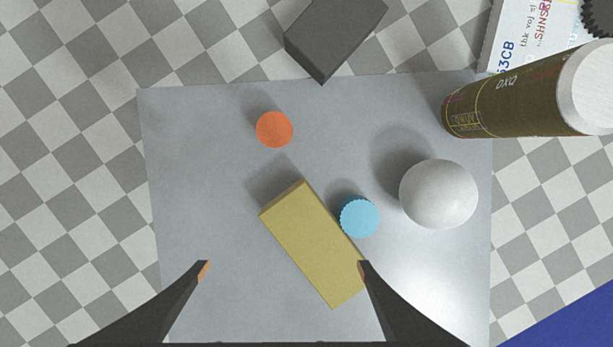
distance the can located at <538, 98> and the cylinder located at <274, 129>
Somewhere around 18.7 centimetres.
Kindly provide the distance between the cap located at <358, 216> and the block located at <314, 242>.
~5.0 centimetres
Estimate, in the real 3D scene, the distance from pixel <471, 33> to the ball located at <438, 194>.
~17.5 centimetres
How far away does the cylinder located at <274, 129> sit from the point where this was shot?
It's about 24.2 centimetres away.
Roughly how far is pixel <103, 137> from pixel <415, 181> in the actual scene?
Straight line: 30.7 centimetres.
